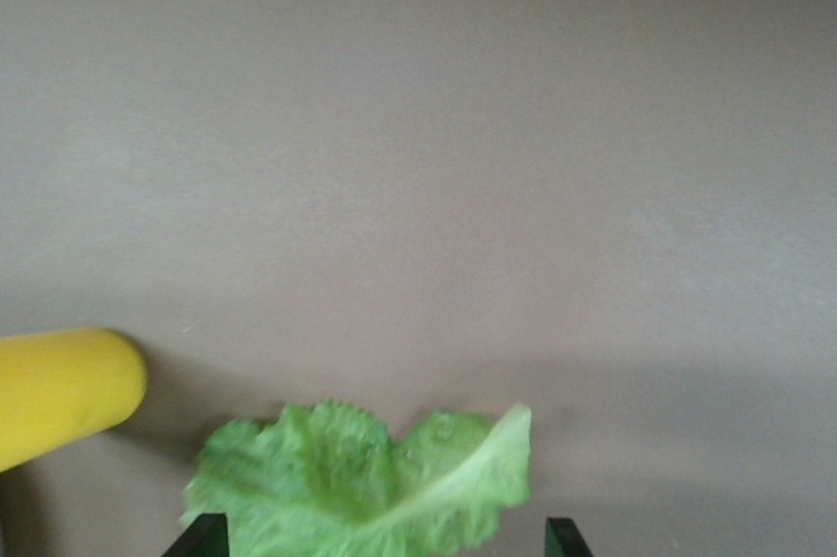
As the camera sees it, on which side, right or left, is the ruffled green lettuce leaf near column 355, row 520 free to be touched without a sideways swipe also catching the yellow squeeze bottle near column 46, row 398? right
Should a hand pushing the yellow squeeze bottle near column 46, row 398 toward the gripper rest on its left side, camera's view? yes
If the image were displayed upside down on a monitor, which of the ruffled green lettuce leaf near column 355, row 520 or the yellow squeeze bottle near column 46, row 398 would a viewer see further down the screen? the yellow squeeze bottle
